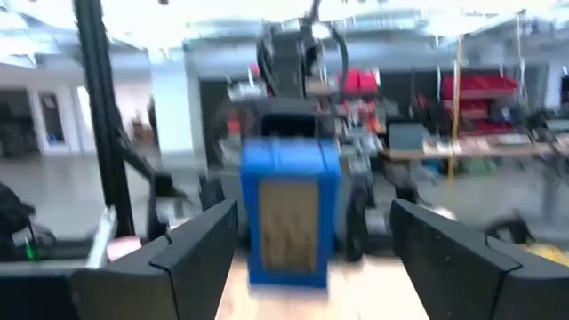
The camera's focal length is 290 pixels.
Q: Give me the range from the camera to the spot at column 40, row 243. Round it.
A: 61 centimetres
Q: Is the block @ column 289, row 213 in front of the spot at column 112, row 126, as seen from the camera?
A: Yep
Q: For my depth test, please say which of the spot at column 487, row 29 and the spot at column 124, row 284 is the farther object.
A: The spot at column 487, row 29
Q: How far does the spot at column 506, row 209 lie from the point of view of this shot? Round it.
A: 268 centimetres
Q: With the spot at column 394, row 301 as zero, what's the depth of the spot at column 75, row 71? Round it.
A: 370 centimetres
